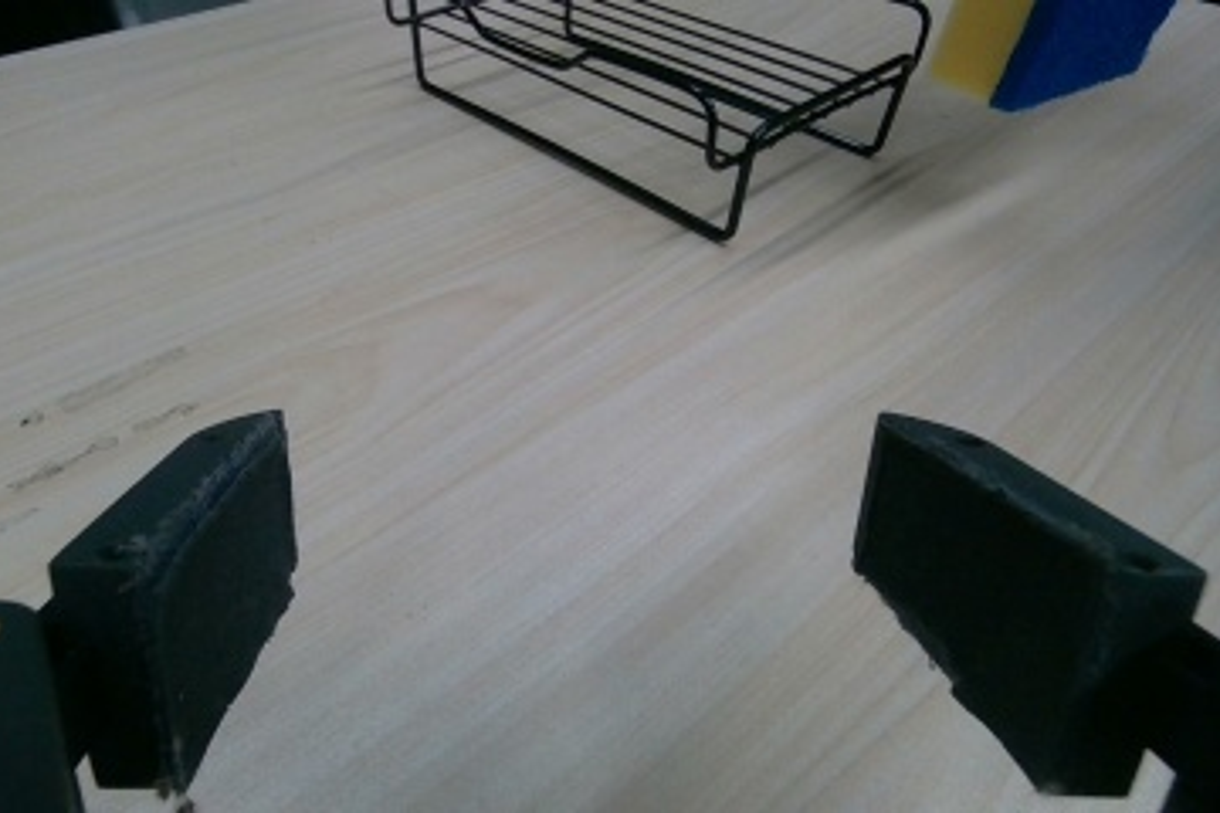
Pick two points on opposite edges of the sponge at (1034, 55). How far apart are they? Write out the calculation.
Physical size ≈ 7.1 cm
Opposite edges: (937, 55), (1143, 55)
Apparent size = 1143 - 937 = 206 px
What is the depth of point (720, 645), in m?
0.170
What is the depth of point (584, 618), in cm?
17.5
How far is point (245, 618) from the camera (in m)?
0.086
